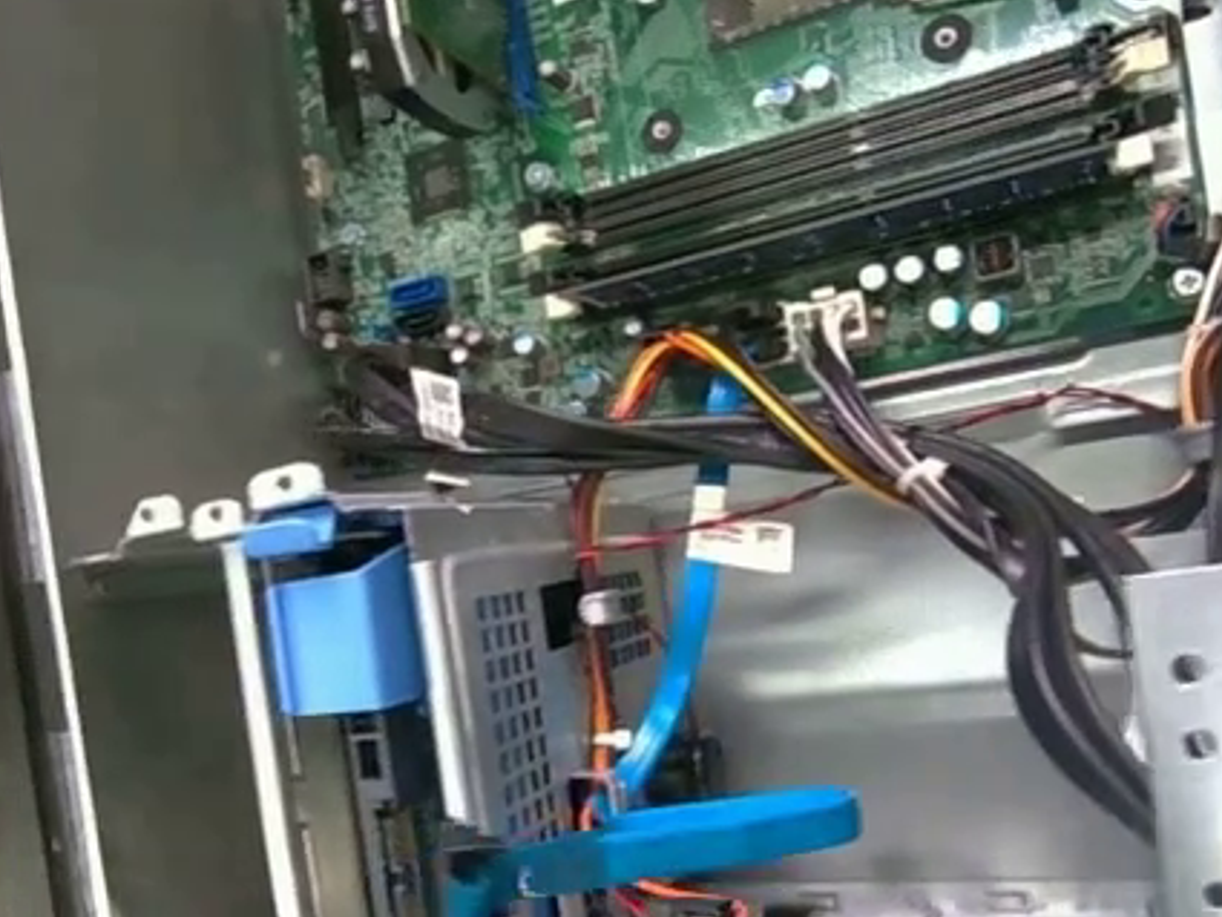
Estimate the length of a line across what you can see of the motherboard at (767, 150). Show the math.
True size: about 25.2 cm
Edges: (306, 150), (1191, 150)
Size in the image = 1191 - 306 = 885 px
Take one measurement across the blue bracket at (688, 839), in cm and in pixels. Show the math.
True size: about 7.8 cm
Edges: (445, 900), (855, 798)
Size in the image = sqrt((855 - 445)^2 + (900 - 798)^2) = 422 px
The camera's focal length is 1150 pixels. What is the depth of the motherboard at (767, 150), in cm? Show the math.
Distance from the camera = focal length * true size / size in the image = 1150 * 25.2 / 885 = 32.7 cm
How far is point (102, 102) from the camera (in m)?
0.28
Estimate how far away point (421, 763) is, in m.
0.22
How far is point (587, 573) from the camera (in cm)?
28.0
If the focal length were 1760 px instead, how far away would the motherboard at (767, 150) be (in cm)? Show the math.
Distance from the camera = focal length * true size / size in the image = 1760 * 25.2 / 885 = 50.1 cm
